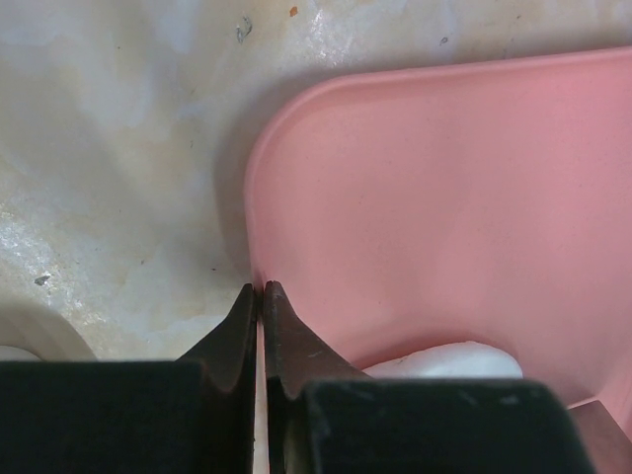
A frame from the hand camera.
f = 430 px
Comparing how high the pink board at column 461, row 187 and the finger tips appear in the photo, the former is higher.
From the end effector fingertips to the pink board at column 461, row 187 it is 84 millimetres.
